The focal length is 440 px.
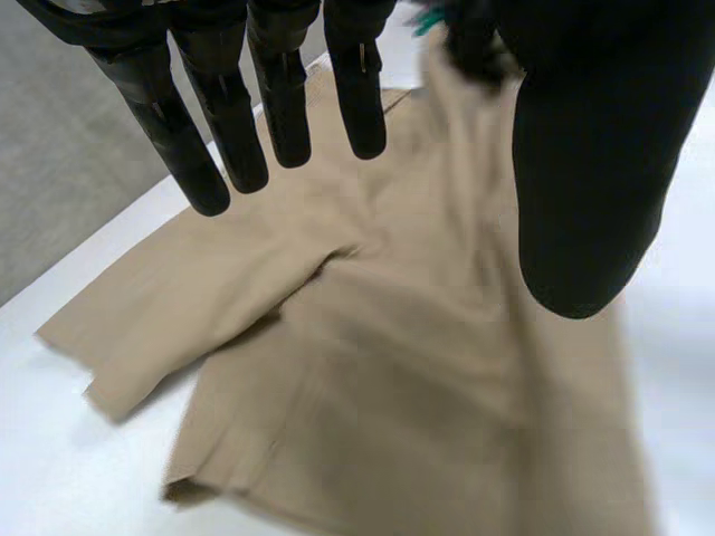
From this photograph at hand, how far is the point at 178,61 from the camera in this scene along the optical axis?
0.69 metres

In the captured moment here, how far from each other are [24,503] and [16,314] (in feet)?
1.00

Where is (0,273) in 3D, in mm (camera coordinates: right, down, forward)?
(-495, 2, 601)

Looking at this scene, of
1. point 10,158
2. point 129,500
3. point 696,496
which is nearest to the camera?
point 696,496

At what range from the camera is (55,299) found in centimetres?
56.7

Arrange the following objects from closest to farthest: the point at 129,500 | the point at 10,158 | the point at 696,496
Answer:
the point at 696,496
the point at 129,500
the point at 10,158

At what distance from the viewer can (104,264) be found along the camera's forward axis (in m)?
0.59

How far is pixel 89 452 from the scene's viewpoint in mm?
381

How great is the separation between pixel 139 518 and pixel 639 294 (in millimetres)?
380

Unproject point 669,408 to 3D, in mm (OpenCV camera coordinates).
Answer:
(158, 70, 221)

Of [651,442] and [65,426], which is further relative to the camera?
[65,426]

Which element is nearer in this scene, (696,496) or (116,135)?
(696,496)

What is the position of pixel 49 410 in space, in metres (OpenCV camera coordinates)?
(-0.306, 0.138, 0.431)

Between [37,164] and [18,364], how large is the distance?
0.28m

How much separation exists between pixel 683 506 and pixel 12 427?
54.4 cm

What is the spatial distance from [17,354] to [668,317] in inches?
25.25

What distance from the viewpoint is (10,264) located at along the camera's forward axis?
60.5 centimetres

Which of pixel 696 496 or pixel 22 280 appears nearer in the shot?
pixel 696 496

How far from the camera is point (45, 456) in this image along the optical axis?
15.49 inches

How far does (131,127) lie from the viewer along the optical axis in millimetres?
667

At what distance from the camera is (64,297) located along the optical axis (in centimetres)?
56.3

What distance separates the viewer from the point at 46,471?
0.38m

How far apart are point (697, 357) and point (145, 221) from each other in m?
0.64
